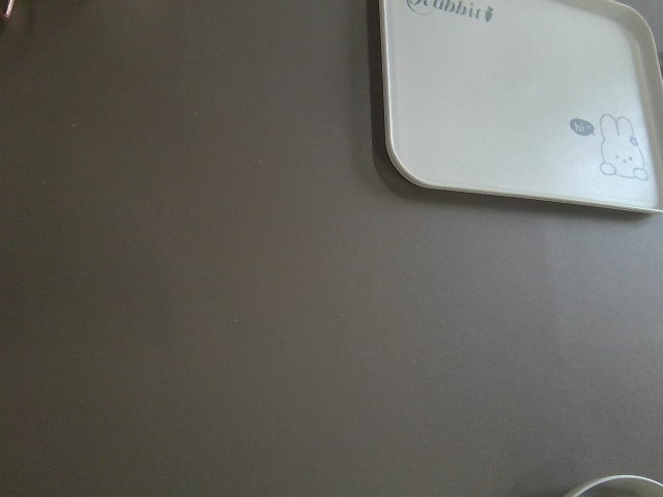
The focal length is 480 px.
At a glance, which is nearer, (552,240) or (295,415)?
(295,415)

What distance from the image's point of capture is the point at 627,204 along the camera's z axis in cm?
42.7

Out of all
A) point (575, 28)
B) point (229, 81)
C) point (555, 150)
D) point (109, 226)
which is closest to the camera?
point (109, 226)

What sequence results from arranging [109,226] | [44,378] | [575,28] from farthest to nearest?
[575,28]
[109,226]
[44,378]

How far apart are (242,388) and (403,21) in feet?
1.017

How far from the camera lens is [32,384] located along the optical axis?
0.253 m

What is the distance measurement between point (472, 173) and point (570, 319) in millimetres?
140

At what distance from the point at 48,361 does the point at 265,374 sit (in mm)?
119

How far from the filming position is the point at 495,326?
1.178ft

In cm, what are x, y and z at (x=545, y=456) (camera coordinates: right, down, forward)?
(15.5, 14.9, 34.9)

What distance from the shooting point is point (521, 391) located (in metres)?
0.354

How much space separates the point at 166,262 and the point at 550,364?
0.289 m

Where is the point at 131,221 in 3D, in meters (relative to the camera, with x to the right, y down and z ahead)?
(-0.120, -0.018, 0.287)

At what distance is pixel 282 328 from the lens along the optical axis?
0.304m

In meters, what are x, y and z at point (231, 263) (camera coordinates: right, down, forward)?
(-0.063, 0.008, 0.302)

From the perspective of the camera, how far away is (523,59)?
42.9 centimetres

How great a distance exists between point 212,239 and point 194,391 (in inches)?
3.61

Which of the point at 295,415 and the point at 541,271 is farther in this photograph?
the point at 541,271

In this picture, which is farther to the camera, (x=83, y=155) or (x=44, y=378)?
(x=83, y=155)

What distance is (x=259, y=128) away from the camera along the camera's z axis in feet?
1.080

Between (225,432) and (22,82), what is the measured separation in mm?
239

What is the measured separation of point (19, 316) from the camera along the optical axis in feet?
0.844

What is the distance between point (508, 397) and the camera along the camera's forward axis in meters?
0.350
